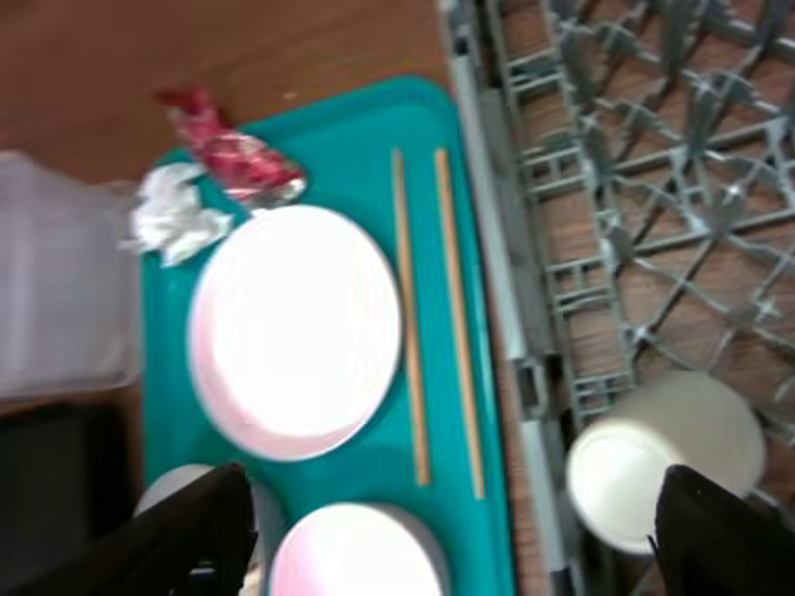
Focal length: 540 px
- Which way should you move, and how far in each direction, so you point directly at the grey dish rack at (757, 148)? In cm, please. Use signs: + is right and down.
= 17.5, -2.1
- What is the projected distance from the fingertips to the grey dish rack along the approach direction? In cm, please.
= 24.6
